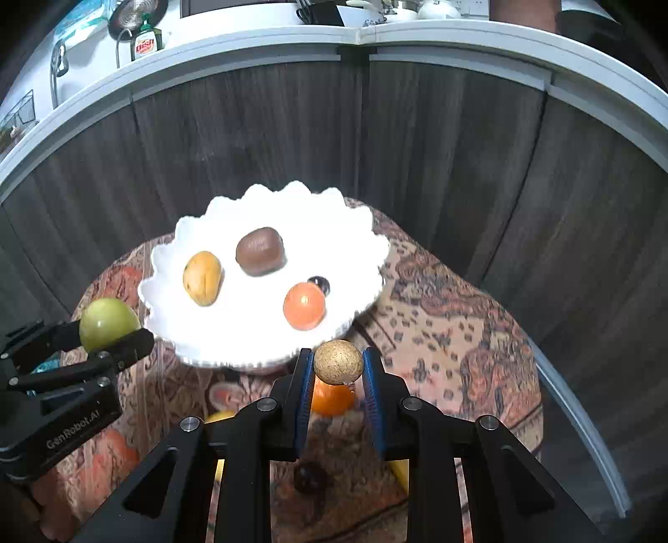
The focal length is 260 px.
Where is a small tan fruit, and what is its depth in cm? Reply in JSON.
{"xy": [337, 361], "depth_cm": 11.0}
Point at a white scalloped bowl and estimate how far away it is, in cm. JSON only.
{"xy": [244, 332], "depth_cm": 26.6}
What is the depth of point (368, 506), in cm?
15.2
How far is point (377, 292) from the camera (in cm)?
22.1
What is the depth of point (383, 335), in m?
0.26
